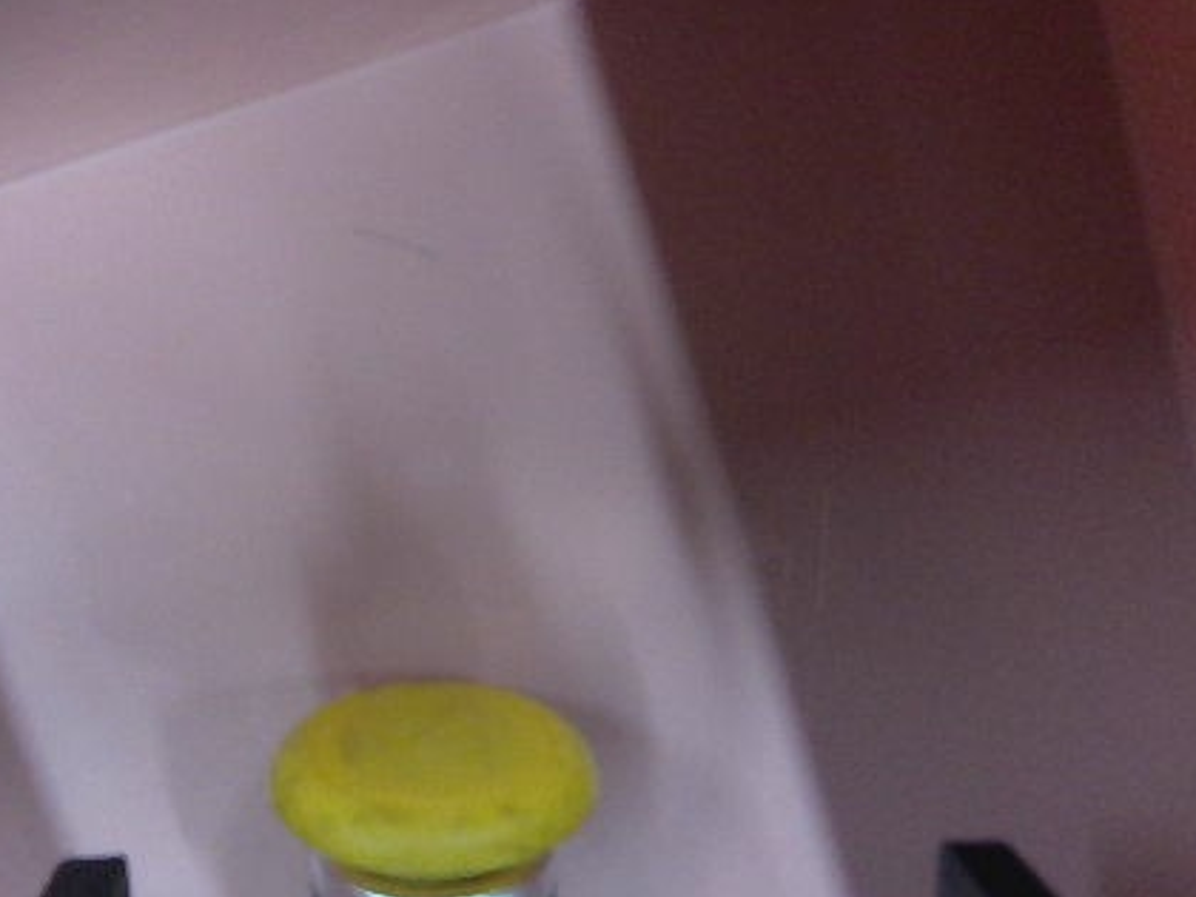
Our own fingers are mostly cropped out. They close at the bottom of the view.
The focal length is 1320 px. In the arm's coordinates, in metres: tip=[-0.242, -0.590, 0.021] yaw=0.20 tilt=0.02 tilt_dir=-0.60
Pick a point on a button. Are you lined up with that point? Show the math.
Button: at (428, 812)
Where the gripper would land: (525, 879)
Gap right in the image ~ -0.012 m
Gap up in the image ~ 0.017 m
Image right, in the arm's axes = (cos(yaw), sin(yaw)) = (cos(0.20), sin(0.20)) = (0.980, 0.199)
Image up, in the arm's axes = (-sin(yaw), cos(yaw)) = (-0.199, 0.980)
Move = gap right * image right + gap up * image up = -0.012 * (0.980, 0.199) + 0.017 * (-0.199, 0.980) = (-0.015, 0.014) m
New position = tip + move = (-0.242, -0.590) + (-0.015, 0.014) = (-0.257, -0.576) m
Length of the move = sqrt((-0.015)**2 + 0.014**2) = 0.021 m
Lined up (within 0.02 m)? 0.021 >= 0.02, so no
